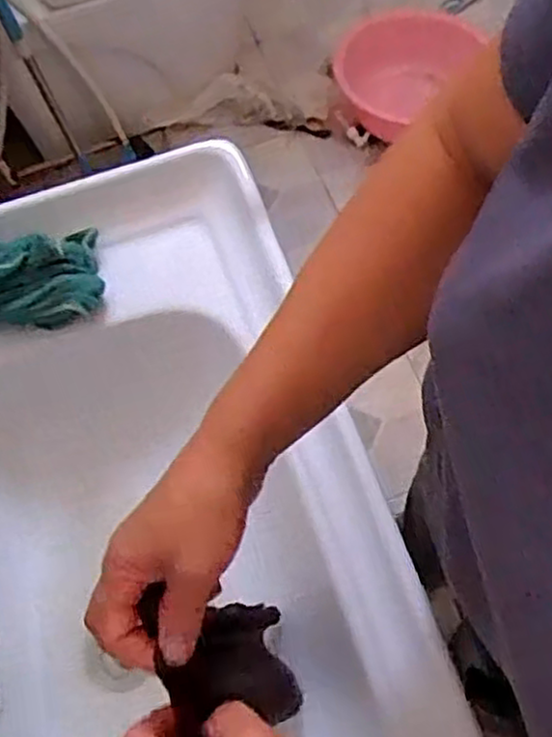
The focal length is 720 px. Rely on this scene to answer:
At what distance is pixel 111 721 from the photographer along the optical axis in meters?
0.61

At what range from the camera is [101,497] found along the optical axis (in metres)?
0.69

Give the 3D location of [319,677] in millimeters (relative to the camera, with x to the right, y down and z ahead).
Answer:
(38, 270, 615)

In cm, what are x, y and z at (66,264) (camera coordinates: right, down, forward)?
(-19.4, -9.6, 67.4)

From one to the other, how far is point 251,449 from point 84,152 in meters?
1.47

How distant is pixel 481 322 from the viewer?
277mm

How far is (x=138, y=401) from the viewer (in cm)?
69.7

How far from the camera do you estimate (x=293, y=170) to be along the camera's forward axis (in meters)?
1.72

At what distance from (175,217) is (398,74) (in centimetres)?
120.3

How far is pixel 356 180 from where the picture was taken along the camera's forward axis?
1.71 m

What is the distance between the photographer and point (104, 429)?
2.266 feet

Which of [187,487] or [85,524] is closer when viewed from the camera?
[187,487]

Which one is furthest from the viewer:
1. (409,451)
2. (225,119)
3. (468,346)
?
(225,119)

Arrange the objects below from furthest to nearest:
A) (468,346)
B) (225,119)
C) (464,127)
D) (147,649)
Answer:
1. (225,119)
2. (147,649)
3. (464,127)
4. (468,346)

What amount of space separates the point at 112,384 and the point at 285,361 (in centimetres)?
34.5

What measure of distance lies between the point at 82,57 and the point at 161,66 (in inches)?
7.34

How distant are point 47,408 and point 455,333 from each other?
0.48 m

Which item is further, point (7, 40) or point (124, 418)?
point (7, 40)

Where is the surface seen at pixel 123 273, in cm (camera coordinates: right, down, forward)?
(-14.7, -9.0, 69.8)

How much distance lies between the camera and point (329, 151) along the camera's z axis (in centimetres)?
174.5

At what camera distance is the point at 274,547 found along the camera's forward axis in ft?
2.23

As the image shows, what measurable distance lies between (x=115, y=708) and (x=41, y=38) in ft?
4.00
